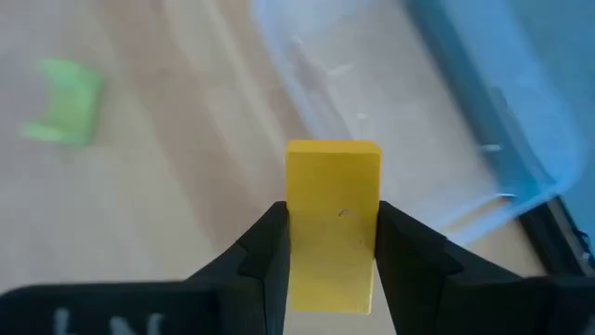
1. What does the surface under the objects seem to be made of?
Wood or a wood-look material
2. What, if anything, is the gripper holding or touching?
The gripper has a yellow rectangular block between its black fingers.
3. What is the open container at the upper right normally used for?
Holding or storing things
4. Point (343,179) vs point (522,302): is the first one farther from the camera?
Yes.
